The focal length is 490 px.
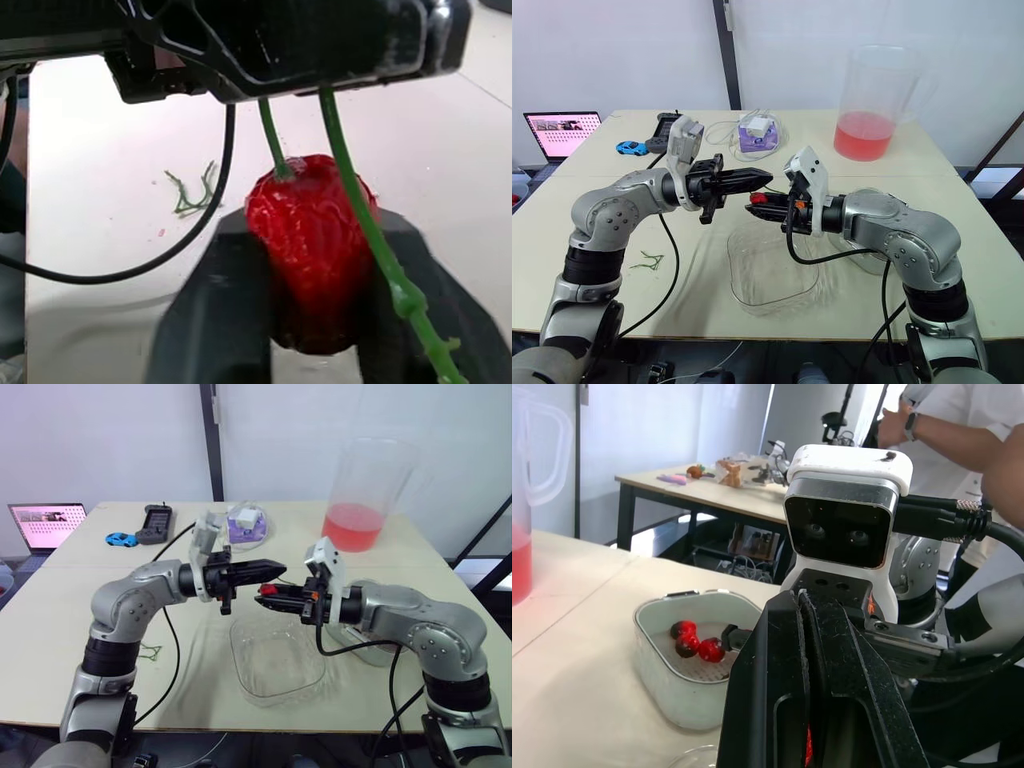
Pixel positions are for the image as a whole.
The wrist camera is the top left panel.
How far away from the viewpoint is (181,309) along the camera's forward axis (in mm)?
61

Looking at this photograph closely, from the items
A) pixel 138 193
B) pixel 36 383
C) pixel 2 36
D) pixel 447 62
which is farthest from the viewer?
pixel 138 193

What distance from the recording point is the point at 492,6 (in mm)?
496

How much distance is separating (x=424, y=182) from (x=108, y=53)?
0.27 metres

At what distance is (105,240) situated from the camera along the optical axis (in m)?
0.36

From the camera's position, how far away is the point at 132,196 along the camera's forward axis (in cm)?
39.0

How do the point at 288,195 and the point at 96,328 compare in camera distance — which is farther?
the point at 96,328

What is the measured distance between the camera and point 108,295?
1.046 ft

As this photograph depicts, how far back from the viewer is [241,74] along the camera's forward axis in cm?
6.4

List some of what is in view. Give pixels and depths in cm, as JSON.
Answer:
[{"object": "red cherry", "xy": [306, 252], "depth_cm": 6.7}]

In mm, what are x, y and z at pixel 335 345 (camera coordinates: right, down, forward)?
(12, 23, 72)

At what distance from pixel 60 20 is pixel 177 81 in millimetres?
32

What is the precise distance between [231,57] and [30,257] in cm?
34.6

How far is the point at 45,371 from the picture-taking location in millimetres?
289

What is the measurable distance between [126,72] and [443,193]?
262 mm

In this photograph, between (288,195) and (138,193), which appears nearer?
(288,195)

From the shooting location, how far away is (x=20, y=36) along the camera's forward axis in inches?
4.54

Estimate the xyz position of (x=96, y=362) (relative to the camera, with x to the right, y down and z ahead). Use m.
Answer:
(-0.093, 0.100, 0.286)
